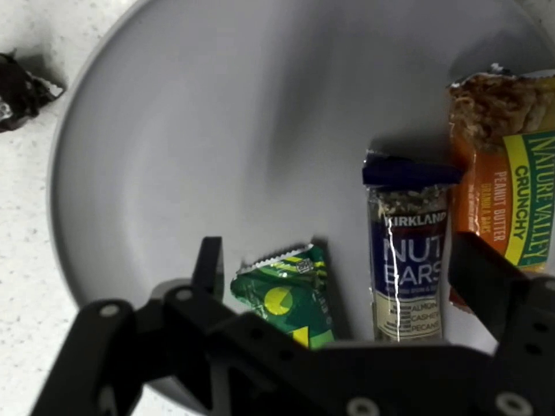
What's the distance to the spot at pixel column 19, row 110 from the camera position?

178 mm

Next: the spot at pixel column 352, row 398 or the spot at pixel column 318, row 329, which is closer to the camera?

the spot at pixel column 352, row 398

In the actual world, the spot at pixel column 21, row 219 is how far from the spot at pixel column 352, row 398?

209 mm

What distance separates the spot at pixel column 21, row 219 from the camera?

217 mm

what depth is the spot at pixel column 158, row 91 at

194 mm

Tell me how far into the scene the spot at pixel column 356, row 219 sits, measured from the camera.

225 mm

